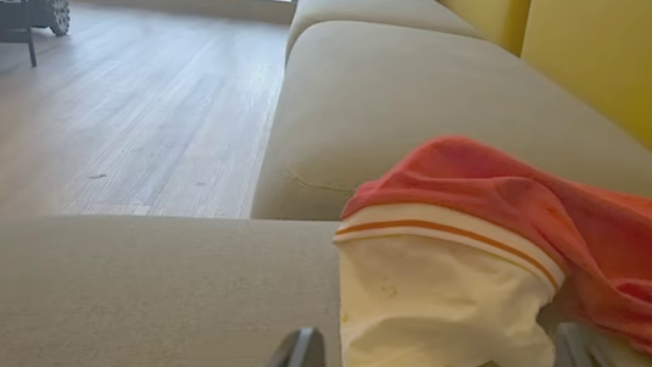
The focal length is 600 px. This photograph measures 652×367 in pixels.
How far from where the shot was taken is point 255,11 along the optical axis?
354.1 centimetres

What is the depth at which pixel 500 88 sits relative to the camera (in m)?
1.036

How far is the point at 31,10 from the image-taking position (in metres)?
2.637

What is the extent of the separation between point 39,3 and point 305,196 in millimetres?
2386

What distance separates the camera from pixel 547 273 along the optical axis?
0.315 metres

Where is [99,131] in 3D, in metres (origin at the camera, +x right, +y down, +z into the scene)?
(-0.592, -0.133, 1.730)

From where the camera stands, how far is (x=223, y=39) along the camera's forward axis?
9.592ft

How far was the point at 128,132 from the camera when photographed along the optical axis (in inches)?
68.79

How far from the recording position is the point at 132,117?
6.049 ft

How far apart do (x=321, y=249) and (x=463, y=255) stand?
0.406ft

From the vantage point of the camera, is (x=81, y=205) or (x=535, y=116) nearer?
(x=535, y=116)

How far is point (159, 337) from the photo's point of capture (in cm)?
33.4

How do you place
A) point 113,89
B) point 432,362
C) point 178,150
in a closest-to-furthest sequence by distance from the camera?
point 432,362
point 178,150
point 113,89

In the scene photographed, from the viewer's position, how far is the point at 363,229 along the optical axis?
1.186ft

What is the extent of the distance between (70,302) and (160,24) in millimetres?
2905

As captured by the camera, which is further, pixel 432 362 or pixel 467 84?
pixel 467 84

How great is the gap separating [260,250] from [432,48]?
96.8 centimetres

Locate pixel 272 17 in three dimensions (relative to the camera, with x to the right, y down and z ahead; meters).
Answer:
(-0.283, -0.916, 3.541)

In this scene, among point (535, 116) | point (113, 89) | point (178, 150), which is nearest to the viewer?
point (535, 116)

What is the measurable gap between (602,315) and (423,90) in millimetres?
675

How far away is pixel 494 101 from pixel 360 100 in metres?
0.218

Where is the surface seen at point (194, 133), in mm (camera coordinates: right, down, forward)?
(-357, -134, 1770)
